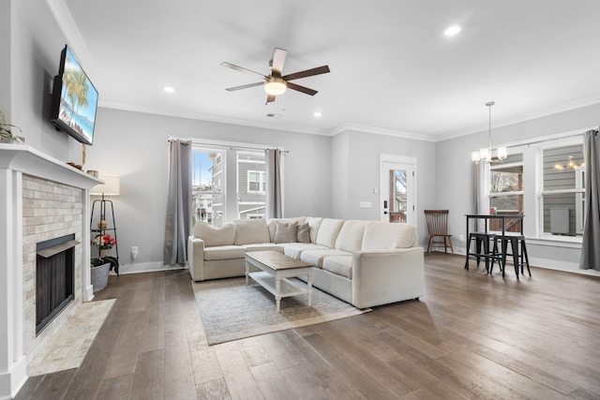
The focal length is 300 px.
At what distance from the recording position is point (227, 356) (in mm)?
2105

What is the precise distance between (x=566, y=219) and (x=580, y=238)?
363 millimetres

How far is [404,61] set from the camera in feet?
11.3

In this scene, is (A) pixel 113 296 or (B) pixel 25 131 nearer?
(B) pixel 25 131

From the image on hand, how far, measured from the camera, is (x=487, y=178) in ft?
20.4

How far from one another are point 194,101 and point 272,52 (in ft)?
6.56

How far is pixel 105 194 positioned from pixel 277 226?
106 inches

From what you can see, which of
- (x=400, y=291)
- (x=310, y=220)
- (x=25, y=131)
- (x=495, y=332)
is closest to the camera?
(x=25, y=131)

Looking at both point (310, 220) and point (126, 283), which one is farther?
point (310, 220)

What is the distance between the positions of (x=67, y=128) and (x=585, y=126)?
22.6 ft

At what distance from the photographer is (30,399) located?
1.65m

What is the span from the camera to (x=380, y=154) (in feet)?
21.3

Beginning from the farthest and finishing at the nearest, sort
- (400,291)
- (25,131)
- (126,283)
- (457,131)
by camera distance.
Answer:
(457,131)
(126,283)
(400,291)
(25,131)

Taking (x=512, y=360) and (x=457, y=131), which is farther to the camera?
(x=457, y=131)

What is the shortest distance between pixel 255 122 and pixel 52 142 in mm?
3640

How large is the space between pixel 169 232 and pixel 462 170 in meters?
6.14

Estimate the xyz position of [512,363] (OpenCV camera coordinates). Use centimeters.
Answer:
(144, 111, 200)

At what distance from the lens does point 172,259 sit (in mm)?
4910

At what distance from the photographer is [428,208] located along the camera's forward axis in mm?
7094

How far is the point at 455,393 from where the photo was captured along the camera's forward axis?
1.68 metres

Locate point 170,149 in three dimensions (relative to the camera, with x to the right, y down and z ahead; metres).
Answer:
(-2.22, -0.86, 5.04)

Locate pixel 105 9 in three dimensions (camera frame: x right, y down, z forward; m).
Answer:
(-1.65, -1.62, 2.51)

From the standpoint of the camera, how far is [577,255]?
4797 millimetres
